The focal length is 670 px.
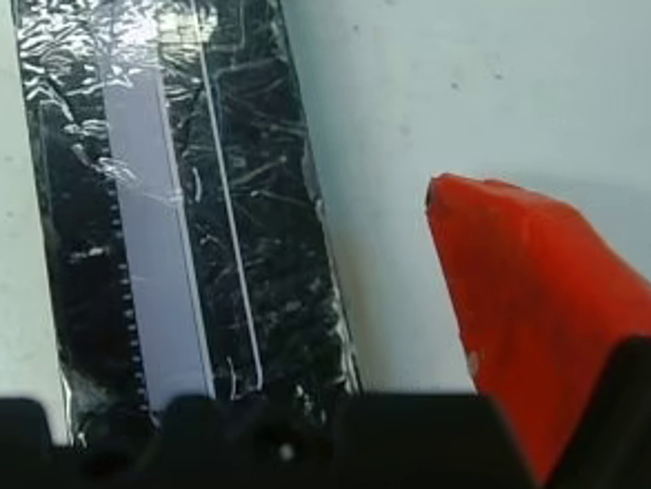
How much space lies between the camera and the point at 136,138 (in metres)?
0.125

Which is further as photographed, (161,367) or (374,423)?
(161,367)

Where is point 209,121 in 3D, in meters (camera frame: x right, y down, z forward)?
(-0.022, -0.023, 0.125)

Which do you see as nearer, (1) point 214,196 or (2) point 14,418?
(2) point 14,418

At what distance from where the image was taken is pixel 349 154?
6.00 inches

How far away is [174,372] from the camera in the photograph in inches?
4.64

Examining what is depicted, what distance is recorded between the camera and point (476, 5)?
16.0 centimetres

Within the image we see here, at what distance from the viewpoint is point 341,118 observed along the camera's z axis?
0.153 meters

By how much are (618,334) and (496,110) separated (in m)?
0.085

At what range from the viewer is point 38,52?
0.415 feet

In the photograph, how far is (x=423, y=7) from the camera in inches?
6.26

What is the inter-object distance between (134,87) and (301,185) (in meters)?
0.038

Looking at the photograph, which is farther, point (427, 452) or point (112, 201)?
point (112, 201)

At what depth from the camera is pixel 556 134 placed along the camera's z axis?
0.513ft

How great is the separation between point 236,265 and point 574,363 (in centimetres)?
5.8

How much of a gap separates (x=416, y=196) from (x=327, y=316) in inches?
1.75

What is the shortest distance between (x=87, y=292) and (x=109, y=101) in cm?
3.8

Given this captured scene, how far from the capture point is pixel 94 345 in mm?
118

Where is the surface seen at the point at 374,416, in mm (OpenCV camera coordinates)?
(4, 14, 58)

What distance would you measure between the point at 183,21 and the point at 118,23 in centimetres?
1.3

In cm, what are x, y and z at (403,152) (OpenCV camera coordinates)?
(1.7, -2.0, 15.4)
